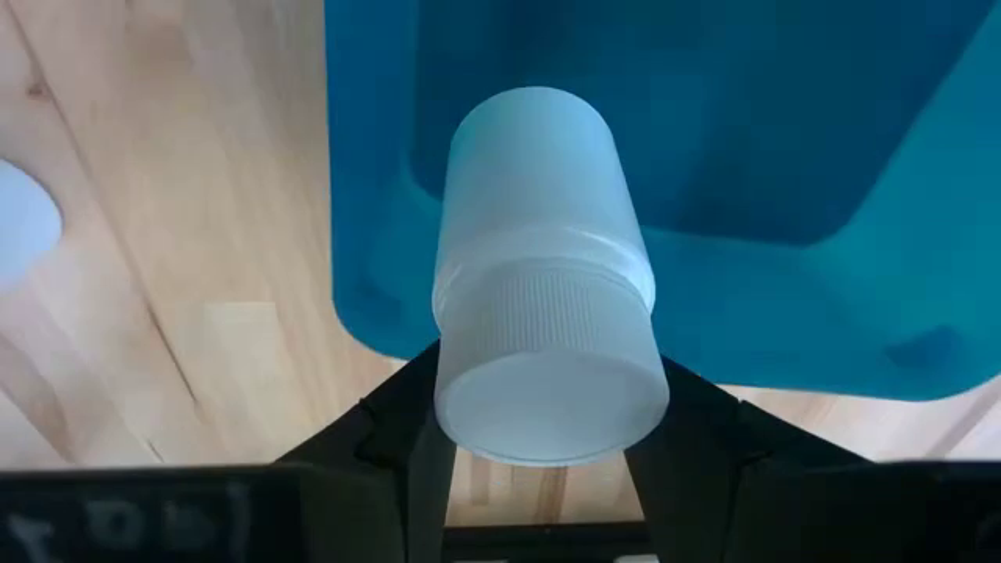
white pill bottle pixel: (538, 268)
